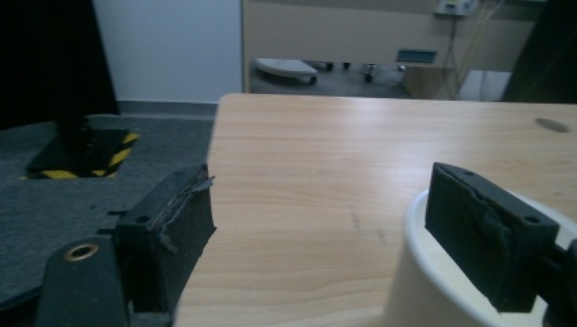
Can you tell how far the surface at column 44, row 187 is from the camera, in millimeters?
About 1116 mm.
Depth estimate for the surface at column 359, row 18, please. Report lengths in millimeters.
About 1398 mm.
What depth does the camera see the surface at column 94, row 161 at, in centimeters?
About 124.4 cm.
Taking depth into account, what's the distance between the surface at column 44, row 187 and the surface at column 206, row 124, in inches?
About 28.8 in.
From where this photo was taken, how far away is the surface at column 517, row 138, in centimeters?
About 44.6 cm.
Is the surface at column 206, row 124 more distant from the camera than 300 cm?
No.
